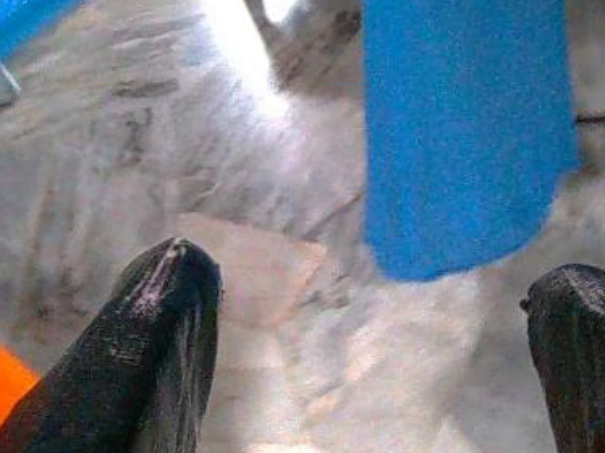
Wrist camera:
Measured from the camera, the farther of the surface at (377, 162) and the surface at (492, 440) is the surface at (492, 440).
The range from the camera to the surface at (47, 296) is 1.21 m.
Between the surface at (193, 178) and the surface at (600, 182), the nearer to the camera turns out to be the surface at (600, 182).
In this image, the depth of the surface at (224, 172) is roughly 1.39 m.
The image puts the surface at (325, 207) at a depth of 1.25 m.
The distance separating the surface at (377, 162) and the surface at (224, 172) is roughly 0.71 m.
